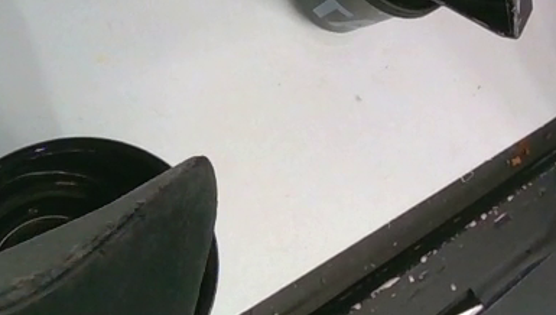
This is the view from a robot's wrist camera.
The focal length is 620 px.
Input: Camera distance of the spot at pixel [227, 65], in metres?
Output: 0.396 metres
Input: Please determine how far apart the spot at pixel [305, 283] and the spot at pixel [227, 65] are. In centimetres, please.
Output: 14.6 centimetres
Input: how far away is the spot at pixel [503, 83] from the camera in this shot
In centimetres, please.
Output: 49.9 centimetres
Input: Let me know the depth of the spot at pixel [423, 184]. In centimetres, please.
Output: 45.1 centimetres
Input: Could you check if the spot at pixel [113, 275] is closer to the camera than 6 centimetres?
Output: No
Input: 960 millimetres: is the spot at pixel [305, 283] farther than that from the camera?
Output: No
